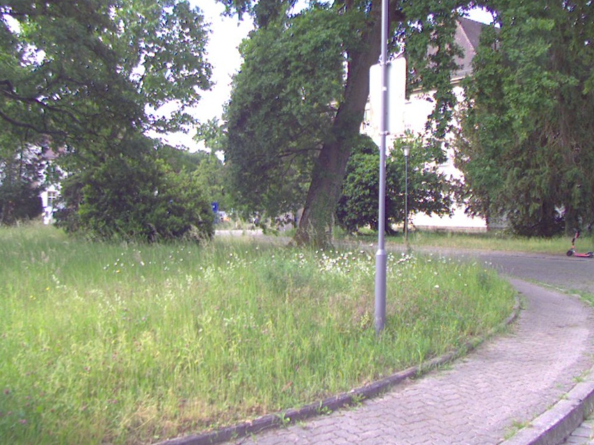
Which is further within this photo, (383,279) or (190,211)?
(190,211)

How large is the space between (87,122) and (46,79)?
410 cm

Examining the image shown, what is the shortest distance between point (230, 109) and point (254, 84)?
96cm

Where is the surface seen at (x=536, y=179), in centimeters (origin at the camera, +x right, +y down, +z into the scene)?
(1233, -213, 3400)

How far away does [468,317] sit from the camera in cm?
797

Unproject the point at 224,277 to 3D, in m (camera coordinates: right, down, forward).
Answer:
(-0.86, 0.62, 7.46)

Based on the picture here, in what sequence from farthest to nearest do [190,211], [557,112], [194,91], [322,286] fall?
[194,91]
[557,112]
[190,211]
[322,286]

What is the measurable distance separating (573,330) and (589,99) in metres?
28.5

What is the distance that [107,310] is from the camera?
6220 millimetres

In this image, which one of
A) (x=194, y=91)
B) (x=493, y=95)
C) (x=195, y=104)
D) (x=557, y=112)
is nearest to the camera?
(x=493, y=95)

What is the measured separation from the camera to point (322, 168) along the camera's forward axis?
2030 centimetres

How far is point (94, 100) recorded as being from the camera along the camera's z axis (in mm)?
22053

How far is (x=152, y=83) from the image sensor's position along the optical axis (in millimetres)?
37479

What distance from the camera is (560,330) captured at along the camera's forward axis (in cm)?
868

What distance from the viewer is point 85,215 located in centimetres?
2540

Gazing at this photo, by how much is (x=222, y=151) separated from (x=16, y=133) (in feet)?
34.3

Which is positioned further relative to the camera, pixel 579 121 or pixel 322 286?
pixel 579 121

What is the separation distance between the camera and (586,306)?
36.1 ft

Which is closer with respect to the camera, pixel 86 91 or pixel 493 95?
pixel 493 95

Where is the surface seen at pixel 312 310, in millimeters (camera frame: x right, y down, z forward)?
(157, 913, 6914)

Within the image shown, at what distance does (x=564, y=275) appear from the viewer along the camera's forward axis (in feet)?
59.1

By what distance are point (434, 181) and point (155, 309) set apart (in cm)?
3558

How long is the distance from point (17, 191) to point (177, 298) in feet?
120
